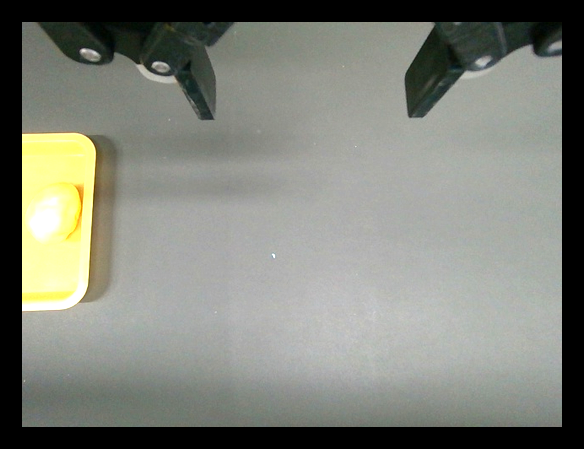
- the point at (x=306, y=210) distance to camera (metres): 0.517
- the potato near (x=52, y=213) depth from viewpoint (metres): 0.452
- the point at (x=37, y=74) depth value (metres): 0.543
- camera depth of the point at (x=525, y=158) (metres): 0.538
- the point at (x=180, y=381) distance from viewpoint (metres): 0.474
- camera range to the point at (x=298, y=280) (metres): 0.500
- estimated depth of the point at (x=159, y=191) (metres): 0.516
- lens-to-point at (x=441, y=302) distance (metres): 0.499
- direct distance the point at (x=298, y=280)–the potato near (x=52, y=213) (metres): 0.363
